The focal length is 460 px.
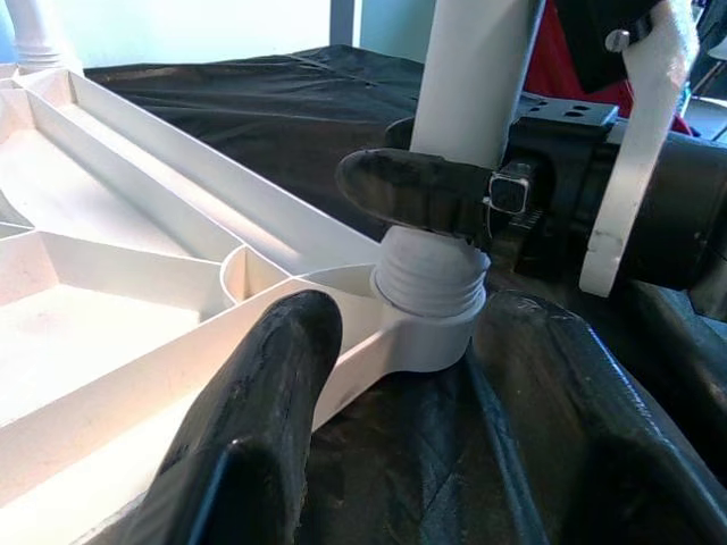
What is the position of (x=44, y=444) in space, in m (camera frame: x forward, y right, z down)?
(0.150, -0.108, 0.058)

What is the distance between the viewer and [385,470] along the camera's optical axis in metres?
0.18

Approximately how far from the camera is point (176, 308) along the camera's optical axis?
0.761 ft

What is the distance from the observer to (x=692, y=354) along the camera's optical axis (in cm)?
22.2

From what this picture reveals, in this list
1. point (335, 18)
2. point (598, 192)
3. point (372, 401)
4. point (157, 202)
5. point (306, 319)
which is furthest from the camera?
point (335, 18)

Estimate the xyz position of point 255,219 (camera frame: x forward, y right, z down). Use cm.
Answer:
(29.2, -7.4, -3.3)

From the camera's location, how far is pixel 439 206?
14.9cm

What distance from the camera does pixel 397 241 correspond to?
0.18 meters

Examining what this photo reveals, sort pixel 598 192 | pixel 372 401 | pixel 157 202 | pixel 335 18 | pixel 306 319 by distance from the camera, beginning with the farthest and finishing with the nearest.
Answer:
pixel 335 18
pixel 157 202
pixel 372 401
pixel 598 192
pixel 306 319

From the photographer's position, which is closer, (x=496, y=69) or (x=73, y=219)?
(x=496, y=69)

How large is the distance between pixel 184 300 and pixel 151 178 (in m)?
0.10

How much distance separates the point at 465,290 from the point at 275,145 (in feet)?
1.03

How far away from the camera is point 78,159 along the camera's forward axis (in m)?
0.35

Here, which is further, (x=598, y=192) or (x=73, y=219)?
(x=73, y=219)

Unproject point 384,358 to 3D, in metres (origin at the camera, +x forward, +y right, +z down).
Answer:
(0.200, 0.006, 0.038)

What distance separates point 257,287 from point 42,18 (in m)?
0.42

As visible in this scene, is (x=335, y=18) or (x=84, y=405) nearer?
(x=84, y=405)

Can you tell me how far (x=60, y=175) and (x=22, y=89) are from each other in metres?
0.13

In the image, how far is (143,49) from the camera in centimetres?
61.9

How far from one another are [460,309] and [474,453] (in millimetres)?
60

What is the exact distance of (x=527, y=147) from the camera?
148mm

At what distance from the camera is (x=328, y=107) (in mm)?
564

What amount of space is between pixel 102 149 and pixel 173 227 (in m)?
0.10
